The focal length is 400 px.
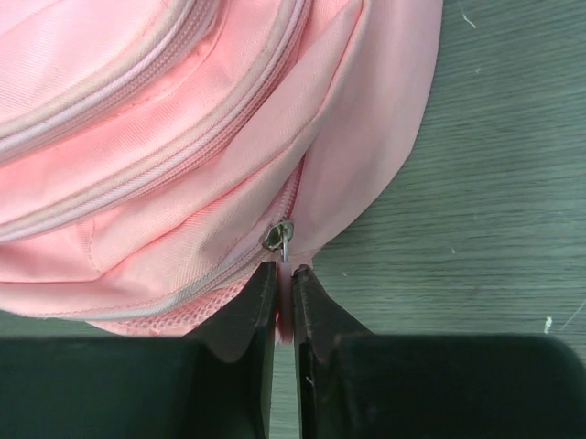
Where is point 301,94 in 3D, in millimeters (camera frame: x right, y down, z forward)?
(3, -40, 128)

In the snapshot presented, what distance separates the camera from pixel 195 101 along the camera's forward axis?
0.14 metres

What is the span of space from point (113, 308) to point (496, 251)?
176mm

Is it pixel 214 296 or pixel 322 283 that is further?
pixel 322 283

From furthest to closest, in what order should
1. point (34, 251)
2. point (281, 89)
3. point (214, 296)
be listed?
1. point (34, 251)
2. point (214, 296)
3. point (281, 89)

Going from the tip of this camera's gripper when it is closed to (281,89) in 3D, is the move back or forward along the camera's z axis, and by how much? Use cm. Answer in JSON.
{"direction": "back", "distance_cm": 1.9}

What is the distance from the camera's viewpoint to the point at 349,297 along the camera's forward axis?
215 millimetres

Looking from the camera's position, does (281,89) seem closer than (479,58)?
Yes

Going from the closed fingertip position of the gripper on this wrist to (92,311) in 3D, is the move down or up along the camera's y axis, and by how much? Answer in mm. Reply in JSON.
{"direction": "down", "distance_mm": 20}

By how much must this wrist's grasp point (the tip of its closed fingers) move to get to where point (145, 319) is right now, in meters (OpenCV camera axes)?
(-0.062, 0.024, 0.025)

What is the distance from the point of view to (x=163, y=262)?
15.3cm

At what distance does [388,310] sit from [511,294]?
5.9 cm

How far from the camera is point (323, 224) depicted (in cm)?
16.0

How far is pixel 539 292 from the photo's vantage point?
183 millimetres

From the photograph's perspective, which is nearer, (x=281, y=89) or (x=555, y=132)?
(x=281, y=89)

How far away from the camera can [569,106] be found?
0.17 meters

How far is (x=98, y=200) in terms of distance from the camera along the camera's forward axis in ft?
0.51

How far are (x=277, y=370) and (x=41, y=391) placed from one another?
0.22 metres

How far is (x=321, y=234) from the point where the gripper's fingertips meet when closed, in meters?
0.02

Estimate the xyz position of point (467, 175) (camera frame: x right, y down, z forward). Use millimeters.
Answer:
(82, -21, 186)

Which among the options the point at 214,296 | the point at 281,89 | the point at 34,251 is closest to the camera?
the point at 281,89

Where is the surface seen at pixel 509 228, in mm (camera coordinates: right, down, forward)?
(101, 4, 184)

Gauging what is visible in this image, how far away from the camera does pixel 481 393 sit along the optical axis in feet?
0.10

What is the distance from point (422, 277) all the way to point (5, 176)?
0.651 ft

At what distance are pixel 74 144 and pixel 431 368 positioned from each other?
0.532 feet

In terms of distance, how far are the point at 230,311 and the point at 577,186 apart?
0.537 ft

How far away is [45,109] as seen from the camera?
0.14 m
